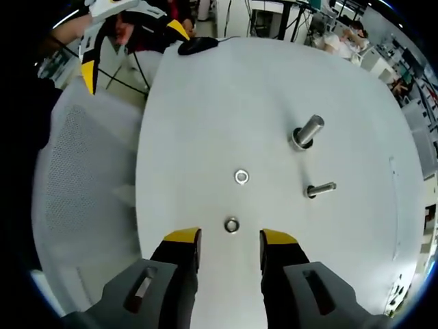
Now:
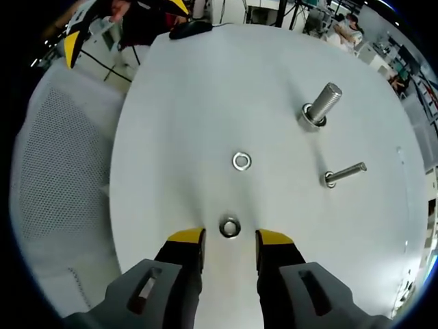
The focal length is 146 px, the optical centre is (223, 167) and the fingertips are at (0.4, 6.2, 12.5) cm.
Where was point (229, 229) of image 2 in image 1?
[231, 226]
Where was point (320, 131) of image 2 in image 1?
[307, 151]
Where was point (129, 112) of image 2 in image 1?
[148, 128]
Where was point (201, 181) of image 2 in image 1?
[210, 191]
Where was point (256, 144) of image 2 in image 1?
[252, 163]
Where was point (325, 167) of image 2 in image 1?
[308, 182]
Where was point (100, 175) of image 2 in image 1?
[122, 183]
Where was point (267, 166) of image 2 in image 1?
[262, 180]
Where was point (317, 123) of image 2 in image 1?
[304, 146]
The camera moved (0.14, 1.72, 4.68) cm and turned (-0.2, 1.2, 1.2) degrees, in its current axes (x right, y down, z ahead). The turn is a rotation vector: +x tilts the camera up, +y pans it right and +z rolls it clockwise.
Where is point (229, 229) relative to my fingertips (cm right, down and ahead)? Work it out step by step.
In image 1: (231, 226)
Lens distortion: small
With the camera's turn undone = (231, 226) rotated by (0.2, -1.2, -1.2) degrees = (229, 225)
Shift in y = 225 - 229 = -4 px, too small to triangulate
Estimated depth ~ 12.1 cm
Right of the camera ~ 0.5 cm
Down from the camera ~ 5.5 cm
From the fingertips = (right, down, depth) - fingertips = (0.5, 5.5, 12.1) - (0.4, 6.2, 12.5) = (0.1, -0.7, -0.4) cm
Between the fingers? yes
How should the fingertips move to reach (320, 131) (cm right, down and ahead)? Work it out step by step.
In image 1: (307, 151)
Lens distortion: too large to triangulate
Estimated depth ~ 15.1 cm
Right of the camera ~ 12.3 cm
Down from the camera ~ -4.6 cm
From the fingertips = (right, down, depth) - fingertips = (12.3, -4.6, 15.1) - (0.4, 6.2, 12.5) = (11.9, -10.8, 2.6) cm
Between the fingers? no
